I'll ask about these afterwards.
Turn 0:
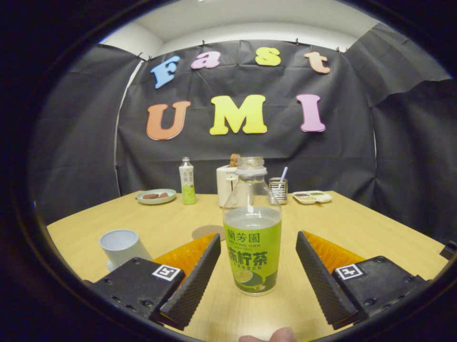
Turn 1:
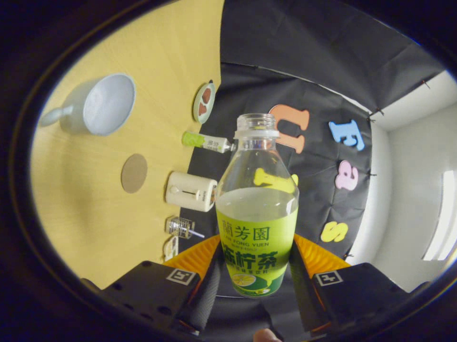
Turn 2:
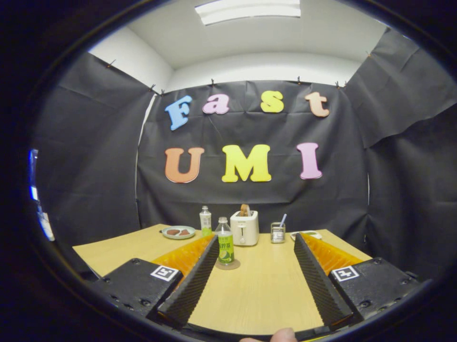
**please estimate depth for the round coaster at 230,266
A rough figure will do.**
~45 cm.

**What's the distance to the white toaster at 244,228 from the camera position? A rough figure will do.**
~65 cm.

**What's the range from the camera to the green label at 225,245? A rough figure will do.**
~48 cm.

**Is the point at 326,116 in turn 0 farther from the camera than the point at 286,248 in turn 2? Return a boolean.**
True

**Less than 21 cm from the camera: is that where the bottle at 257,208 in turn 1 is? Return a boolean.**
True

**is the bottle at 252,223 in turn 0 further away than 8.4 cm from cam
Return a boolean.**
True

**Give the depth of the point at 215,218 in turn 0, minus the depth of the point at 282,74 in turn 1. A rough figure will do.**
-35 cm.

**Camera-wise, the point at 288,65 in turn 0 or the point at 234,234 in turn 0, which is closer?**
The point at 234,234 in turn 0.

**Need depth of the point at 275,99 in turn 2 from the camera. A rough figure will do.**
~107 cm.

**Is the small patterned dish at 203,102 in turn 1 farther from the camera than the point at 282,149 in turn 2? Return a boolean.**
False

